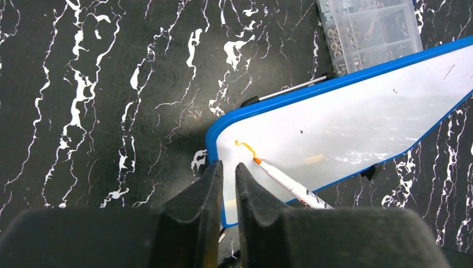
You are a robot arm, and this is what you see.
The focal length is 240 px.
In a right-to-left scan of the image, is the whiteboard at x=334, y=133 met after or before the midpoint?
before
To spot the whiteboard at x=334, y=133 near the beginning of an edge-to-edge sweep of the photo, should the sweep begin at the left or right edge?
right
